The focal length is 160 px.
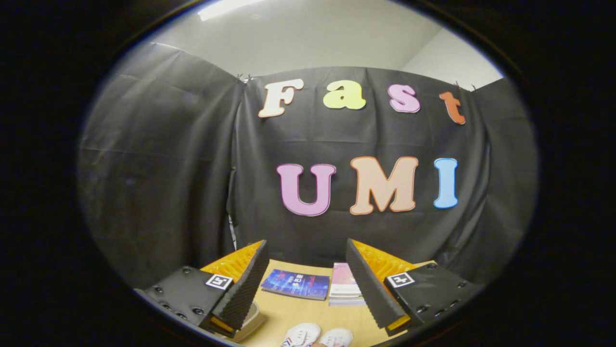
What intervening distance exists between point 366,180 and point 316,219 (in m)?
0.357

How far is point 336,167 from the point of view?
81.6 centimetres

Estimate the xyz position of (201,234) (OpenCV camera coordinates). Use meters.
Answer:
(-0.633, 0.363, 0.696)

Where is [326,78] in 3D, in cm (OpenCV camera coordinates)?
(9.3, -76.1, 83.5)

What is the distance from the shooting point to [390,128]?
73.9 cm

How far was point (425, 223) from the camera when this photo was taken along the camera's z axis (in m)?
0.682

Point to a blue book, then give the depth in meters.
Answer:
(295, 284), 0.526 meters

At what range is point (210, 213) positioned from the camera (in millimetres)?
778

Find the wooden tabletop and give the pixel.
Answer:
[298, 313]

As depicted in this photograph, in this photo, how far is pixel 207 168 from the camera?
0.776 metres

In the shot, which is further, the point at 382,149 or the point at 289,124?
the point at 289,124

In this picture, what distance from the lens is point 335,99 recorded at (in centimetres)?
81.8

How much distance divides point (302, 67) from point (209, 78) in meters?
0.728

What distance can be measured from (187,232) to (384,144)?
1.175 meters

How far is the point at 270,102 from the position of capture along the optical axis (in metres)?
0.929

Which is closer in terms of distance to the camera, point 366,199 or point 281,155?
point 366,199

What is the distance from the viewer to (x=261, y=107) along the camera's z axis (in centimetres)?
94.5

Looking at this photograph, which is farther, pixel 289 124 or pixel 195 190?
pixel 289 124

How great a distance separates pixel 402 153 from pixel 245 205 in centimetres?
98.9
